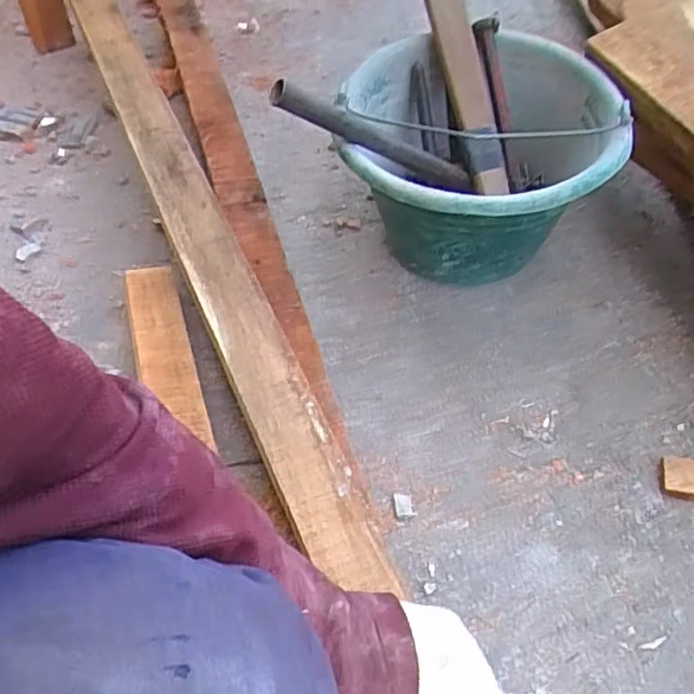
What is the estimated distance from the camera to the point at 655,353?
0.642 metres

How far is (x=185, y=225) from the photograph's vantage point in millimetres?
649

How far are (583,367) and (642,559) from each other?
0.599ft

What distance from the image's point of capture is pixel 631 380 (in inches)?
24.59

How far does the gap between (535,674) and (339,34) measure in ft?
2.948

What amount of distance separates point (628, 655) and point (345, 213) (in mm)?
519

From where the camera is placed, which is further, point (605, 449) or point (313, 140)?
point (313, 140)

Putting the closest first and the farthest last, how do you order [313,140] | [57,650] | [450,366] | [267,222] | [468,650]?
[57,650] → [468,650] → [450,366] → [267,222] → [313,140]

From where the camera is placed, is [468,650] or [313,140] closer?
[468,650]

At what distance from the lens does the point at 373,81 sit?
0.676 metres

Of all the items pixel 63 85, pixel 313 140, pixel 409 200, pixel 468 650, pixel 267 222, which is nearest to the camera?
pixel 468 650

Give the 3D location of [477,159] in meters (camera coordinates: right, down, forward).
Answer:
(0.128, -0.184, 0.659)

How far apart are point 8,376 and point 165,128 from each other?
58.6 cm

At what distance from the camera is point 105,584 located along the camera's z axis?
21.5 centimetres

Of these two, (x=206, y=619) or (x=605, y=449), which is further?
(x=605, y=449)

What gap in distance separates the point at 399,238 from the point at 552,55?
0.231 metres

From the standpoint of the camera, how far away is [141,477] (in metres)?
0.265

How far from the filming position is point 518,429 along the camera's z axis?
23.77 inches

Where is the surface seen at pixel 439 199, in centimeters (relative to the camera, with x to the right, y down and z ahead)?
(7.6, -12.1, 55.3)

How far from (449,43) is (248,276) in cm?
31.6

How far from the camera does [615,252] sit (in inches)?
28.30

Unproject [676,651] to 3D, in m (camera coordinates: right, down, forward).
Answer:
(0.239, 0.221, 0.488)

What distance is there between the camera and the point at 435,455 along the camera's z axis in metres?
0.592
